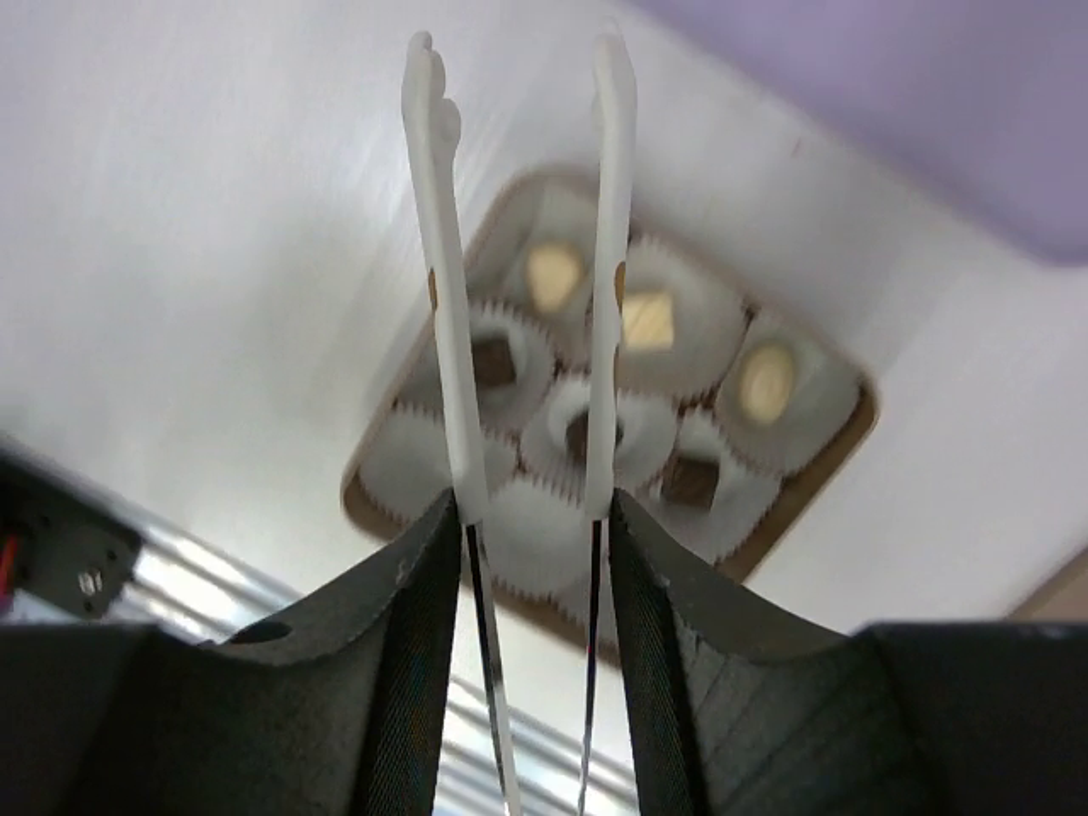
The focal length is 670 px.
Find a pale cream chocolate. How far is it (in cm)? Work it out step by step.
Pixel: (769, 369)
Opposite edges: (766, 344), (766, 424)
Span in the image = 424 - 344 = 80 px
True span: about 3.9 cm
Depth = focal length * true span / span in the image = 670 * 3.9 / 80 = 32.7 cm
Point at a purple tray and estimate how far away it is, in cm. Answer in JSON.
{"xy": [964, 92], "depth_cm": 28.4}
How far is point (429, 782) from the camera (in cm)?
10.1
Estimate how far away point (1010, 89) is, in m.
0.28
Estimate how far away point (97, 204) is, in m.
0.32
